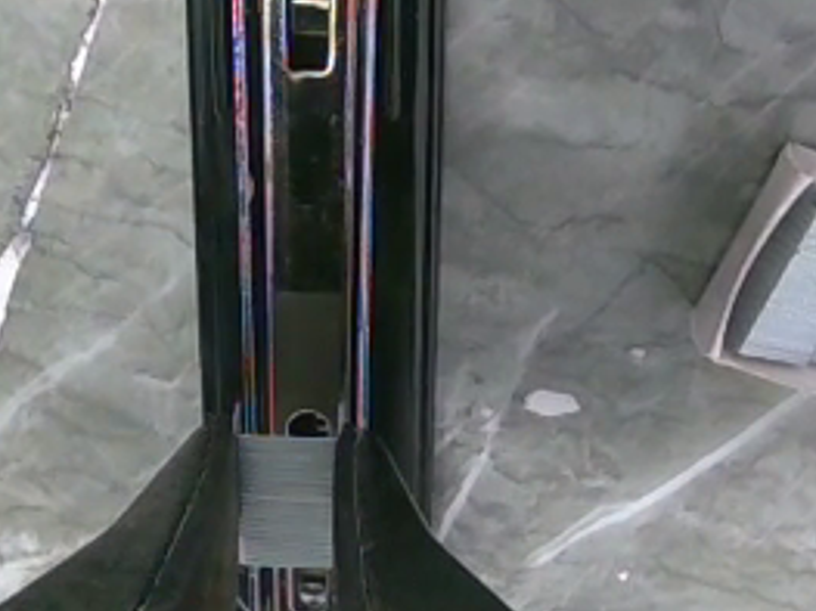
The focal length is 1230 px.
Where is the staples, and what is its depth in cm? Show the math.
Location: (286, 510)
Endpoints: (285, 435), (285, 569)
Size in the image = 569 - 435 = 134 px
True size ≈ 1.8 cm
Depth = focal length * true size / size in the image = 1230 * 1.8 / 134 = 16.5 cm
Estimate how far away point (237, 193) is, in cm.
15.1
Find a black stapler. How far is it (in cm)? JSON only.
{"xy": [314, 29], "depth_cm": 14.2}
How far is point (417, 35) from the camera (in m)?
0.145
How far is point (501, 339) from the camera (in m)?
0.185
